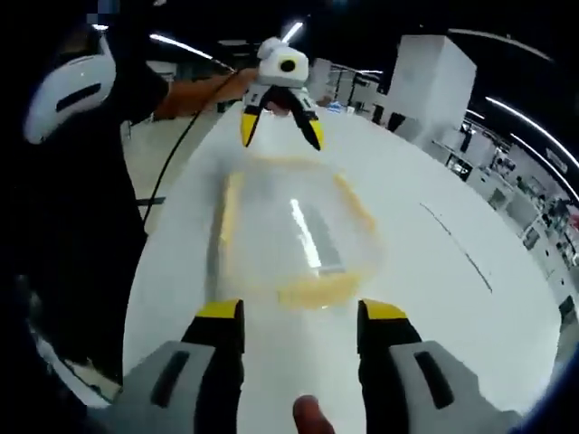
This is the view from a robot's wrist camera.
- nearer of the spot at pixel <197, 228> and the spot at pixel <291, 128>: the spot at pixel <197, 228>
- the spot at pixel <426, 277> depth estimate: 9.3 inches
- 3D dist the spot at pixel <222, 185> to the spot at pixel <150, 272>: 8.6 inches
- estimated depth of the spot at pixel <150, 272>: 7.1 inches
